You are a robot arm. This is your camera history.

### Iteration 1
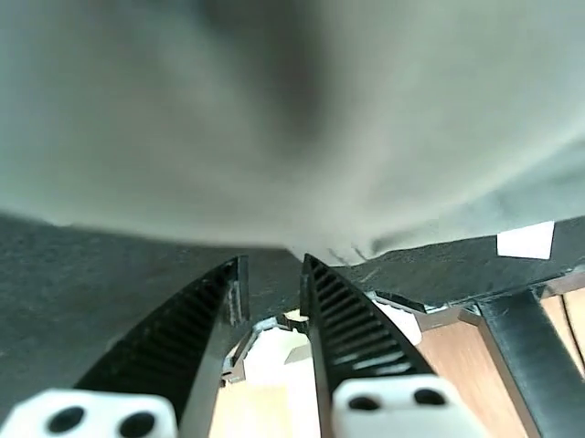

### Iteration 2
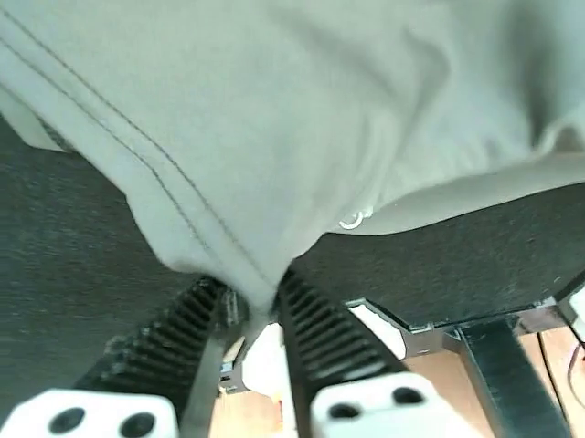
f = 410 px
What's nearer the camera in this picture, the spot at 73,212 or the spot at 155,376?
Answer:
spot at 155,376
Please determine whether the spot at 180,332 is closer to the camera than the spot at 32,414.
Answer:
No
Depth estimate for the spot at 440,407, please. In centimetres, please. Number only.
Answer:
8.3
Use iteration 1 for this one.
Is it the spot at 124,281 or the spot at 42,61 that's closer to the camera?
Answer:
spot at 42,61
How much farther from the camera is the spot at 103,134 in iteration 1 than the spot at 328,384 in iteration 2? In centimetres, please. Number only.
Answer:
3.1
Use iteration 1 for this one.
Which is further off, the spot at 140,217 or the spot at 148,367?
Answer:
spot at 140,217
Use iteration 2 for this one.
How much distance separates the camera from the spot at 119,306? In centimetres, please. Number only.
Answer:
23.1
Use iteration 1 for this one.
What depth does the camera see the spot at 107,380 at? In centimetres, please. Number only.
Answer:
8.0
